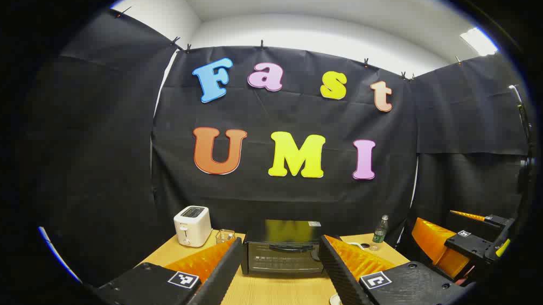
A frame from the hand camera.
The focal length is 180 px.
Between the spot at pixel 272,269 and the black electric oven at pixel 282,254, how far is it?
Answer:
Straight line: 8.4 cm.
Distance of the spot at pixel 272,269 from the lens?
Answer:
Approximately 44.2 cm.
How much farther than the black electric oven at pixel 282,254 is the plastic bottle at pixel 380,232 from the camera?
Answer:
It's 13.5 cm farther away.
Under 39 cm from the camera, the white toaster at pixel 192,225? Write 1 for yes and 0 for no.
Answer:
0
